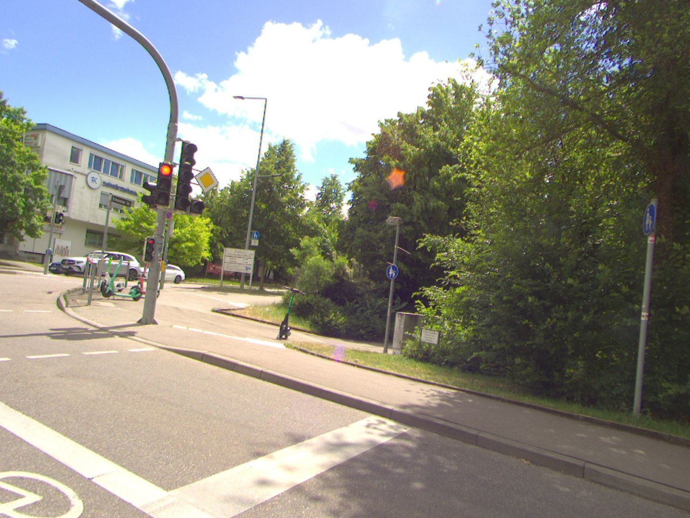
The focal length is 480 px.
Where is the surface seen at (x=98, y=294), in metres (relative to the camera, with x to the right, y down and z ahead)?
(-7.11, 0.99, 13.74)

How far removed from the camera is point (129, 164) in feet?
150

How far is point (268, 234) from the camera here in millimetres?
27300

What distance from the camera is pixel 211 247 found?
5317 centimetres

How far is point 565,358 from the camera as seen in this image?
7.64 metres

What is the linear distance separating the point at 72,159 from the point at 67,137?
3134 mm

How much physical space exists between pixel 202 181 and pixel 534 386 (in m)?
7.59

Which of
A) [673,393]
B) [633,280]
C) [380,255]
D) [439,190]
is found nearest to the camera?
[673,393]

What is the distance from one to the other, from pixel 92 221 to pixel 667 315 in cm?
4489

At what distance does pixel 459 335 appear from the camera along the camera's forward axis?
45.6ft

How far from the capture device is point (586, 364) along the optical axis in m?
7.19

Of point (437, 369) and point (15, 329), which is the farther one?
point (437, 369)

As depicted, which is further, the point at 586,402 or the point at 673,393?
the point at 586,402

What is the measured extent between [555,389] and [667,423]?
1.61m

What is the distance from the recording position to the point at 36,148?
38.5m

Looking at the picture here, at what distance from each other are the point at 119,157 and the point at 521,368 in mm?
44294

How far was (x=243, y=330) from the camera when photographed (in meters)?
12.0

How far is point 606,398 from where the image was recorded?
7.31 m

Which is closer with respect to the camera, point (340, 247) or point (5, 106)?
point (340, 247)

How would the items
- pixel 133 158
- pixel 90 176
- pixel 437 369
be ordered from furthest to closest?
pixel 133 158 > pixel 90 176 > pixel 437 369

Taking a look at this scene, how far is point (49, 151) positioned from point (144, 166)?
9.45 meters

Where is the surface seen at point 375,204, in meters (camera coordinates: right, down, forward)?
(1.58, -2.71, 24.92)

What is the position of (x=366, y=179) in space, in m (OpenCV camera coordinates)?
(1.09, -3.88, 24.28)
